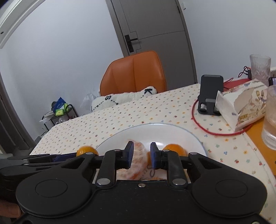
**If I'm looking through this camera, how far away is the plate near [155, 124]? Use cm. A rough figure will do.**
Roughly 25 cm

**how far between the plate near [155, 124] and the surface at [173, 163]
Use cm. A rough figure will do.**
Roughly 17 cm

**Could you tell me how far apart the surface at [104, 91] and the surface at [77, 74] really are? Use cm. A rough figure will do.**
Roughly 108 cm

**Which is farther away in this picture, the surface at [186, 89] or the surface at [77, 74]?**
The surface at [77, 74]

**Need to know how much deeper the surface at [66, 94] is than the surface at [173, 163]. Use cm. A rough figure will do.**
Roughly 164 cm

